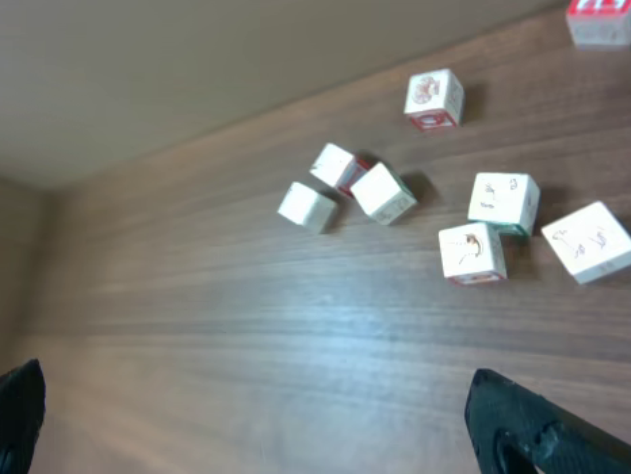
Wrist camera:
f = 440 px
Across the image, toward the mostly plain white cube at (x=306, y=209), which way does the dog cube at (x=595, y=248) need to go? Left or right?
left
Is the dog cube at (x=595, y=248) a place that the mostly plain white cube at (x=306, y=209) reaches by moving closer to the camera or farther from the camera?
closer
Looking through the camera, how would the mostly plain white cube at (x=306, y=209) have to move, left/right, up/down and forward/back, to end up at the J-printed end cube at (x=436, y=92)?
3.4 inches to the right / 3.1 inches up / 2.1 inches back
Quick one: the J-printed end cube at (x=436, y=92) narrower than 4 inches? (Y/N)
Y
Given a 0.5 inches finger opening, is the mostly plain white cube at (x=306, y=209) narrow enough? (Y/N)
N
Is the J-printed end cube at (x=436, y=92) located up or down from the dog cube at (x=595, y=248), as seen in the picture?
up
